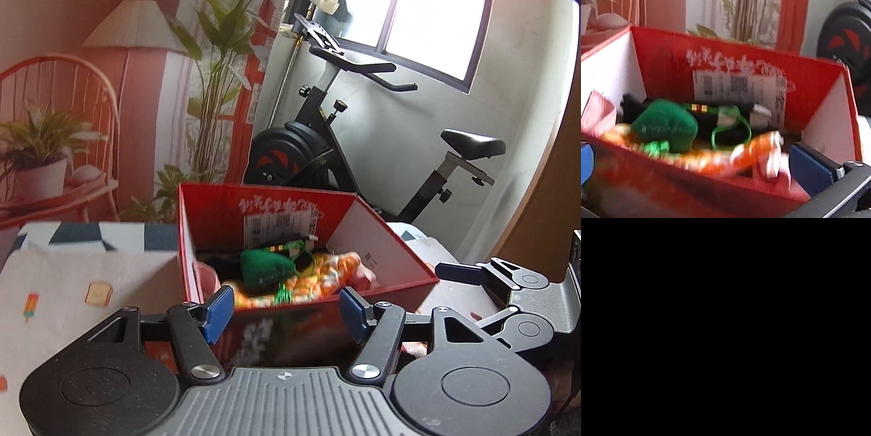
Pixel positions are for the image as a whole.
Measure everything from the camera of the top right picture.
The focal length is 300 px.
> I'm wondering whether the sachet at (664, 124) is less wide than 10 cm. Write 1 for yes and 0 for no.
1
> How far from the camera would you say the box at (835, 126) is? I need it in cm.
Approximately 29.4 cm
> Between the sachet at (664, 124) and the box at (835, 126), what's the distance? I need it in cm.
Approximately 18.5 cm
